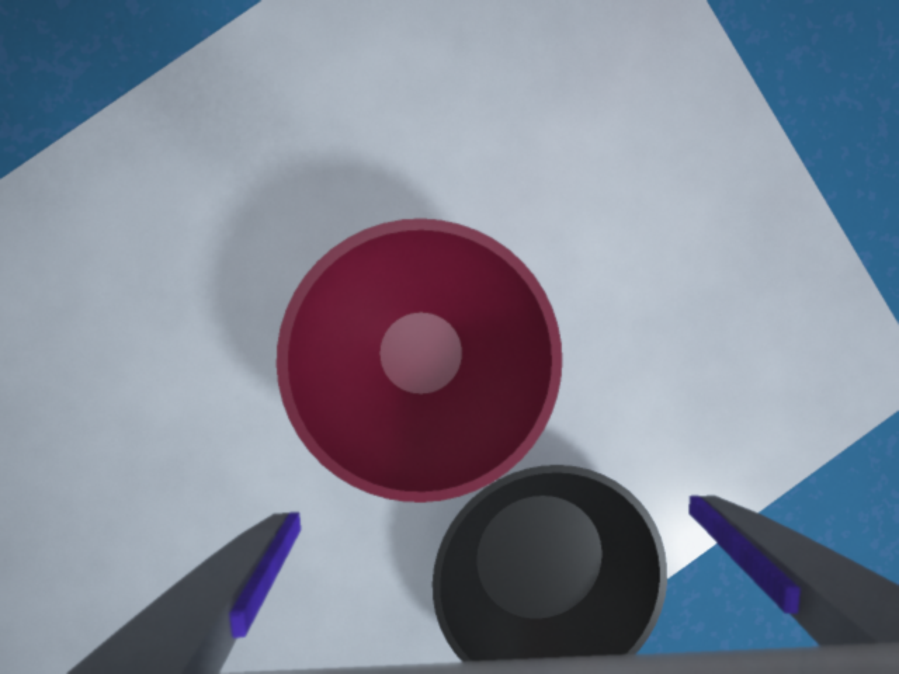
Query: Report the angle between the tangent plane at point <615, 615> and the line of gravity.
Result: 43°.
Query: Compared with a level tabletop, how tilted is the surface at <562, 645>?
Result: 46°.
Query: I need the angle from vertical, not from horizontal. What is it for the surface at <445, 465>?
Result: 36°.
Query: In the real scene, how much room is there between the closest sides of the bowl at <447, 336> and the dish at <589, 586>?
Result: 0.7 inches.
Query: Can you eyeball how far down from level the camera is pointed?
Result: 84°.
